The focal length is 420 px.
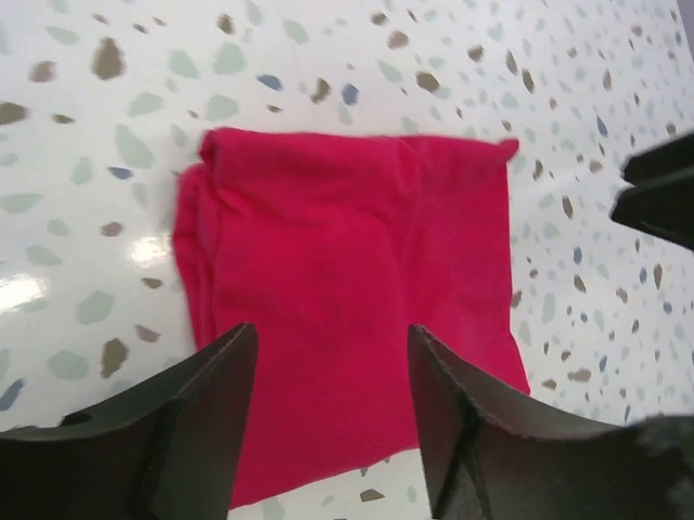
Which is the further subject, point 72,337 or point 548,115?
point 548,115

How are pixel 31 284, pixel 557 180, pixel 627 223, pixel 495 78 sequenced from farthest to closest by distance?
pixel 557 180, pixel 495 78, pixel 31 284, pixel 627 223

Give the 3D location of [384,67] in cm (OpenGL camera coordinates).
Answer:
(2.2, 14.5, -31.0)

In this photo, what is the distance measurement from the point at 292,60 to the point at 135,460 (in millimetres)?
272

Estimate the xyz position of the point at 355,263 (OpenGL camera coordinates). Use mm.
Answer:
(1, 0, -253)

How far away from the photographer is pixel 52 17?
0.222 meters

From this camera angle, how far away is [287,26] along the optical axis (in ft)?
0.918

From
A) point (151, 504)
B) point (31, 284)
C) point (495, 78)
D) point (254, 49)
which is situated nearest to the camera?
point (151, 504)

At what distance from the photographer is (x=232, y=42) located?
0.263 m

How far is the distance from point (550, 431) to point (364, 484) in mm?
250

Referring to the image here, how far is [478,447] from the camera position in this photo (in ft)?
0.226

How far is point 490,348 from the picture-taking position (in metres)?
0.297

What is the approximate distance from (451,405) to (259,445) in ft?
0.537

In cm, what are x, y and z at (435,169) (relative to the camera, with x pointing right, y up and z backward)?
(5.5, 6.3, -28.4)

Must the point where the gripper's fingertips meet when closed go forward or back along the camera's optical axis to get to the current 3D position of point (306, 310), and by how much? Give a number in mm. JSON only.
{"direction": "forward", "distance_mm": 89}

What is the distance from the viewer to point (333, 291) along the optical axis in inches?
9.64

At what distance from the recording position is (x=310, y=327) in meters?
0.237

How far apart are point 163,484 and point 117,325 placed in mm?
177

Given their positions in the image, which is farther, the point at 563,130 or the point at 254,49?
the point at 563,130

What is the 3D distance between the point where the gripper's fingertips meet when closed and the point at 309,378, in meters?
0.094

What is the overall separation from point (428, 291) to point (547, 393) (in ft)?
0.549

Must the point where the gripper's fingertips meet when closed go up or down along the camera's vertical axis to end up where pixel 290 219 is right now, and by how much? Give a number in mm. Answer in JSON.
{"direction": "up", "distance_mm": 50}

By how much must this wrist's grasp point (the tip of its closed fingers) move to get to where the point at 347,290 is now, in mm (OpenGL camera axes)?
(4, 8, -100)

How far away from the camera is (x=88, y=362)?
0.217 meters

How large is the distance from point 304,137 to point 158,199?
0.294 ft

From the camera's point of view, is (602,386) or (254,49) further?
(602,386)

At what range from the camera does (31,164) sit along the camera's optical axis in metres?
0.213
